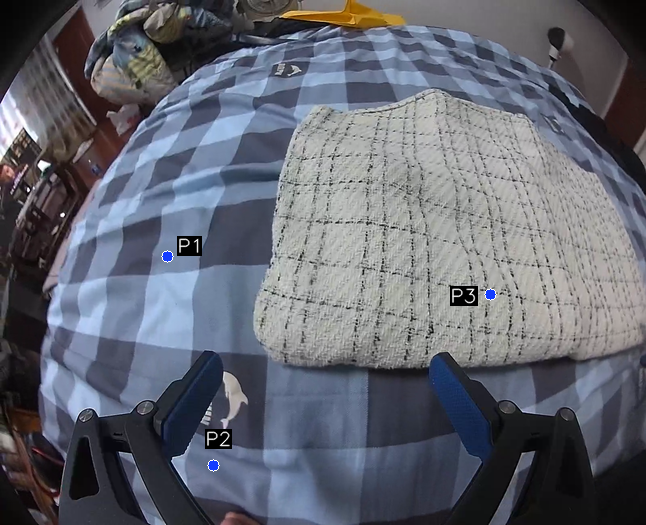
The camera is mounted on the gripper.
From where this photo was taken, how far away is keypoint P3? 17.2 centimeters.
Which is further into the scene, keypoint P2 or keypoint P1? Keypoint P1.
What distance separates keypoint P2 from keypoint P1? 22.0 centimeters.
